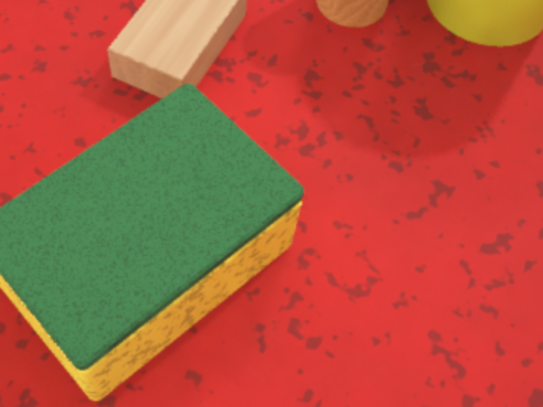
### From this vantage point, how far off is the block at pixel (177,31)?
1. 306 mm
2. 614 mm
1. 306 mm

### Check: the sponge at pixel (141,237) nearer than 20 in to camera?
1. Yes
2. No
1. Yes

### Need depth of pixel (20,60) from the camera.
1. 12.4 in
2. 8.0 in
1. 12.4 in

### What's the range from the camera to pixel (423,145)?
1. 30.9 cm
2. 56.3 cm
1. 30.9 cm

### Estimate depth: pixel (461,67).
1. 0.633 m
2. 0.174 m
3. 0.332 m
3. 0.332 m

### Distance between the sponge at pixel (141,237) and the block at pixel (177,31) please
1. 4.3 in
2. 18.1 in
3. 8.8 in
1. 4.3 in

